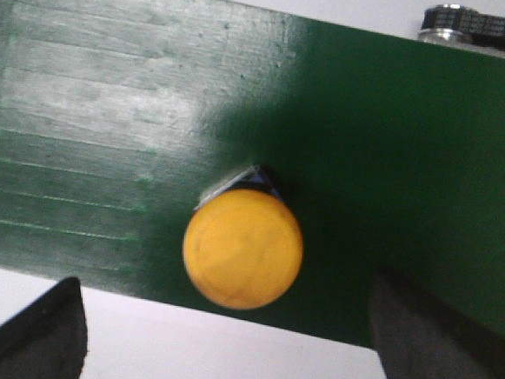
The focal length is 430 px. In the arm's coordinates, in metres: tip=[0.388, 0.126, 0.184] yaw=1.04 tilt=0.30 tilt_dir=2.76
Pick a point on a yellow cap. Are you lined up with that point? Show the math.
Yellow cap: at (243, 248)
Spot straight below the gripper: (236, 289)
Gap right in the image: about 0.003 m
Gap up in the image: about 0.013 m
Image right, in the arm's axes = (cos(yaw), sin(yaw)) = (cos(1.04), sin(1.04)) = (0.506, 0.862)
Image up, in the arm's axes = (-sin(yaw), cos(yaw)) = (-0.862, 0.506)
Move = gap right * image right + gap up * image up = 0.003 * (0.506, 0.862) + 0.013 * (-0.862, 0.506) = (-0.010, 0.009) m
New position = tip + move = (0.388, 0.126) + (-0.010, 0.009) = (0.378, 0.135) m
Distance to move = sqrt((-0.010)^2 + 0.009^2) = 0.013 m
Lined up (within 0.02 m)? 0.013 < 0.02, so yes
